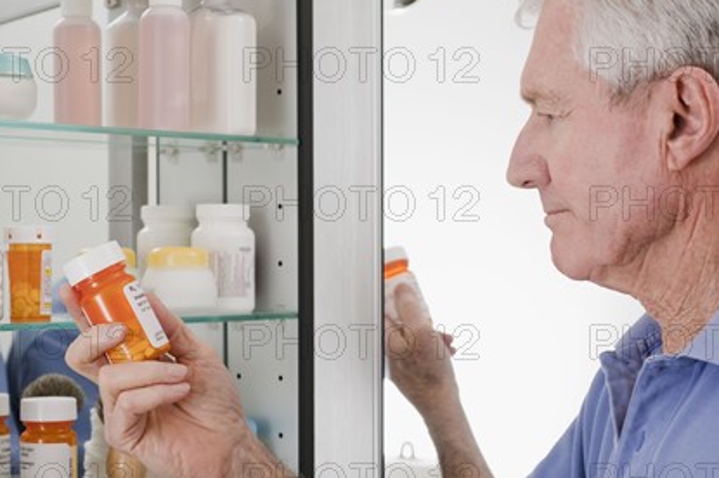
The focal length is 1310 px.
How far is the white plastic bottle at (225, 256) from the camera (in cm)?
136.7
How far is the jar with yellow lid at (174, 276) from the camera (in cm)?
134.3
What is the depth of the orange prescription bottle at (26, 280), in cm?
124.2
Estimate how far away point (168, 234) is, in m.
1.405
